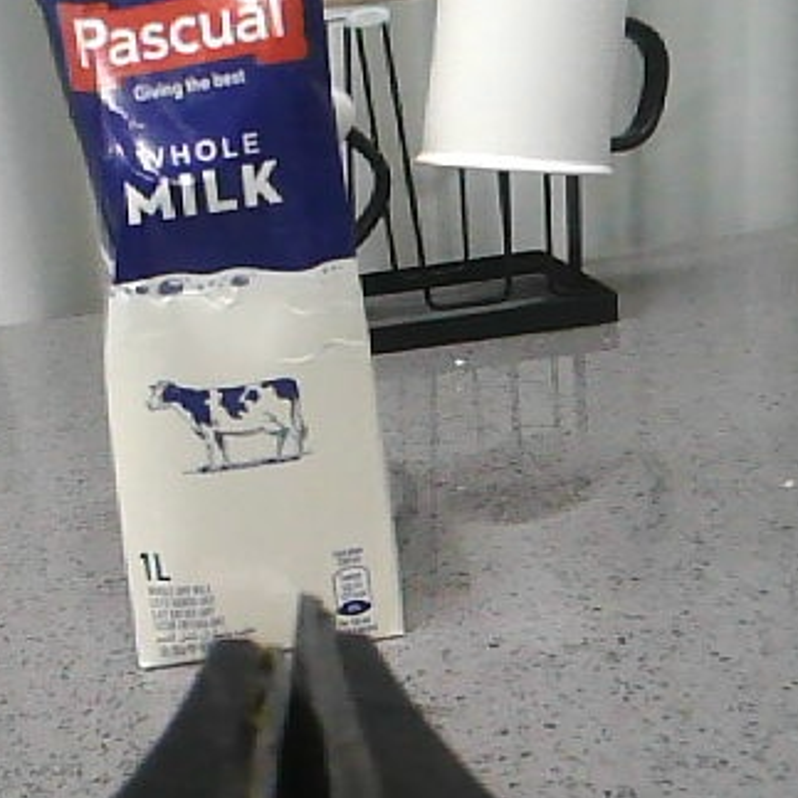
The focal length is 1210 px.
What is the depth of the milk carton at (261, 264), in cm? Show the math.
Physical size ≈ 5.8 cm
Edge pixels: (110, 282), (350, 254)
Size in the image = sqrt((350 - 110)^2 + (282 - 254)^2) = 242 px
Depth = focal length * physical size / size in the image = 1210 * 5.8 / 242 = 29.0 cm
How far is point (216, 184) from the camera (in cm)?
28.3
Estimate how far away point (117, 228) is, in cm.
28.5
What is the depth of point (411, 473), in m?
0.46
